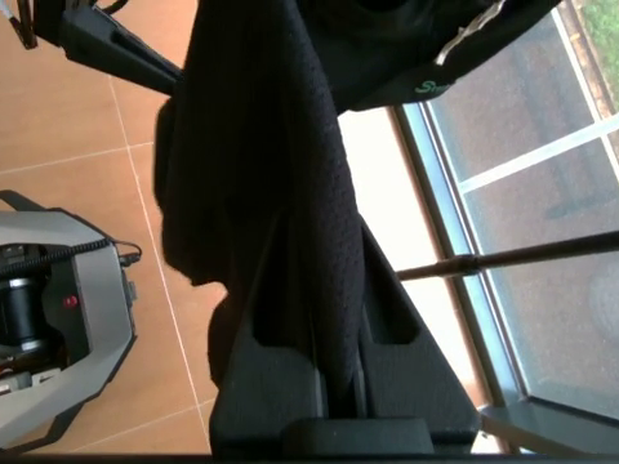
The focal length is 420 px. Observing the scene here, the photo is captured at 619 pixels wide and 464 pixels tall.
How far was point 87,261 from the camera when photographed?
3.189 ft

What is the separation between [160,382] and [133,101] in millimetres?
906

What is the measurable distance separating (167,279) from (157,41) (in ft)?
2.71

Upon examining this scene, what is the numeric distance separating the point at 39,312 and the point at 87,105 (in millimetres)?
683

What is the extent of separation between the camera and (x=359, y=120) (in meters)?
1.57

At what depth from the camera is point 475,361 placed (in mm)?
1530

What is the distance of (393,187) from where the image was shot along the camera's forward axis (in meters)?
1.55

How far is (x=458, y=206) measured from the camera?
61.18 inches

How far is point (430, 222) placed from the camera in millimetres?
1568

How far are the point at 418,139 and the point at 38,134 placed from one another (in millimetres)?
1274

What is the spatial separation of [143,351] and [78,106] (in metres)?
0.80

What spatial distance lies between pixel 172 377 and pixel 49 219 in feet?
1.98

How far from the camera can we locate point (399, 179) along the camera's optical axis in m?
1.56

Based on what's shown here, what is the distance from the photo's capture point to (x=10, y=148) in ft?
3.91

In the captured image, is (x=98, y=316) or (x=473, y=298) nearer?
(x=98, y=316)

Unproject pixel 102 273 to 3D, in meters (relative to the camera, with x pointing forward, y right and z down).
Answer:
(0.979, -0.508, 0.103)

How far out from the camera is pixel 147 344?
1.25 m

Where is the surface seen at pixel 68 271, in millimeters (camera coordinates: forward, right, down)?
(960, -582, 96)

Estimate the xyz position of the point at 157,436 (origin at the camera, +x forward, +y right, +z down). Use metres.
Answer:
(1.235, -0.468, 0.629)

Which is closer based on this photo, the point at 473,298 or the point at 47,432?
the point at 47,432
